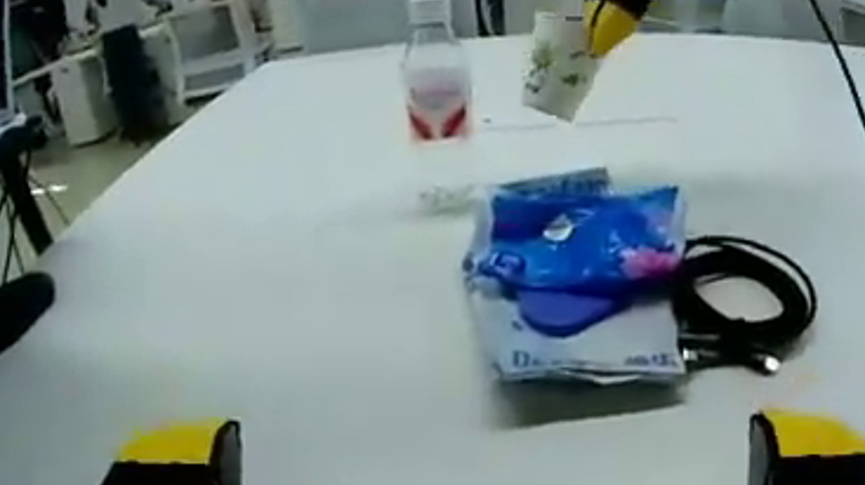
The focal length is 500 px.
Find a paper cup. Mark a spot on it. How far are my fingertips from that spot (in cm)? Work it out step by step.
Where the fingertips would meet: at (485, 396), depth: about 12.4 cm
Paper cup: at (562, 67), depth: about 39.3 cm
Ahead = object depth - fingertip depth = 39.3 - 12.4 = 26.9 cm
Right of the fingertips: about 5.7 cm
Down from the fingertips: about -16.2 cm
Straight-line distance = sqrt(ahead^2 + right^2 + down^2) = sqrt(26.9^2 + 5.7^2 + (-16.2)^2) = 31.9 cm
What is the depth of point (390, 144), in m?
0.566
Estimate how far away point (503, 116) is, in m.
0.626
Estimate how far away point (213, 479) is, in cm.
7.2
